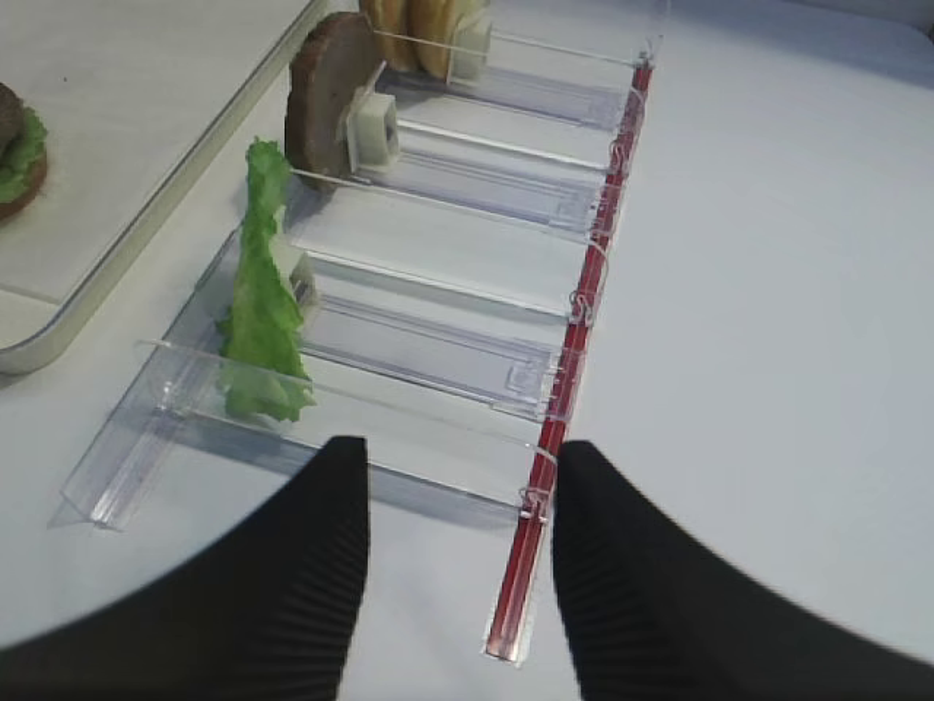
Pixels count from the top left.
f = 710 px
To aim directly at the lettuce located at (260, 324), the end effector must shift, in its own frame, down.
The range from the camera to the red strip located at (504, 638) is 10.5 inches.
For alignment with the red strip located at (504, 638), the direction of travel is right.
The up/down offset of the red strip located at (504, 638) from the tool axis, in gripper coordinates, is 5.4 inches down.
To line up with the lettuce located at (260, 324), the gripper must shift left.
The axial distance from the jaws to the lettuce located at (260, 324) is 6.0 inches.
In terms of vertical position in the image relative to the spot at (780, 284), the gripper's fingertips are further down.
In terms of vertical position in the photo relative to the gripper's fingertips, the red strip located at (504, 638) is further down.
